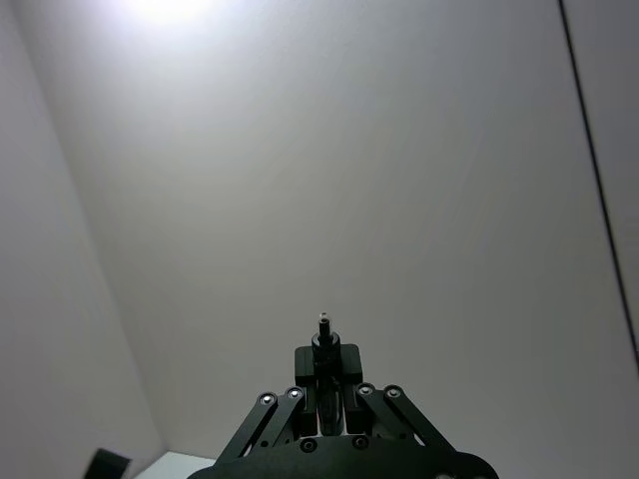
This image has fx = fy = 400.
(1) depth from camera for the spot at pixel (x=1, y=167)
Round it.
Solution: 65 cm
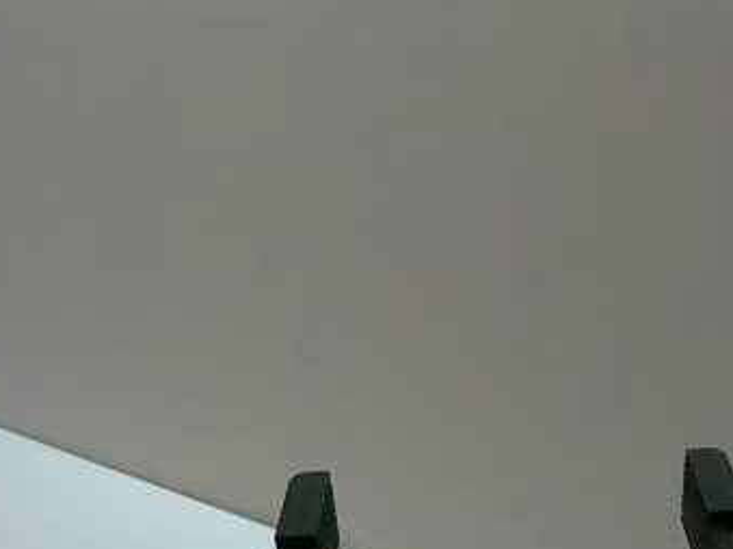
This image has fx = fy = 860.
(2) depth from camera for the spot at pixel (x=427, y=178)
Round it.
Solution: 39 cm
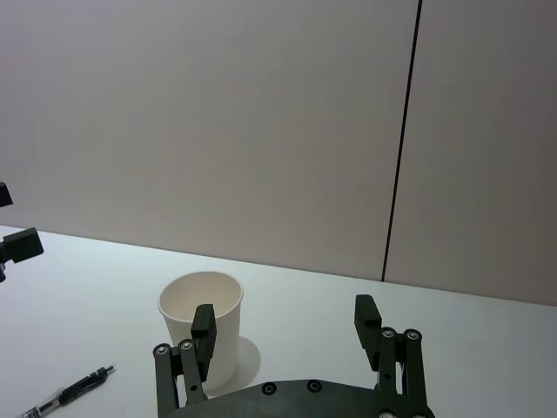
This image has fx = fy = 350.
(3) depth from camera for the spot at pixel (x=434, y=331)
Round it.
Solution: 46 cm
